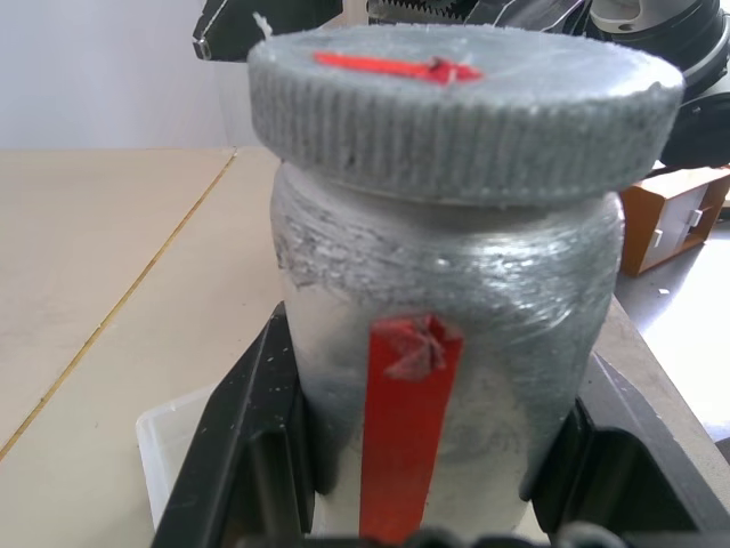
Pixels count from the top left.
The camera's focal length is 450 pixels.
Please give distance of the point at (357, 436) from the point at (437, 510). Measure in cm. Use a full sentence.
The direct distance between the point at (357, 436) and the point at (437, 510) works out to 1.8 centimetres.

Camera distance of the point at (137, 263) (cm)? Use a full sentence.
Relative to the camera, the point at (137, 263) sits at a depth of 38.4 centimetres.

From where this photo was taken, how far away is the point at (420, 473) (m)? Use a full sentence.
Along the camera's viewing axis, the point at (420, 473) is 0.062 metres out.

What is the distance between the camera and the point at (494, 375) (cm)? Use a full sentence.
Looking through the camera, the point at (494, 375) is about 5.4 centimetres away.

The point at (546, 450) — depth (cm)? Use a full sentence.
The range from the camera to the point at (546, 450) is 6.6 centimetres.

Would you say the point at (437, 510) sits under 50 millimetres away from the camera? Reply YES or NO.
NO

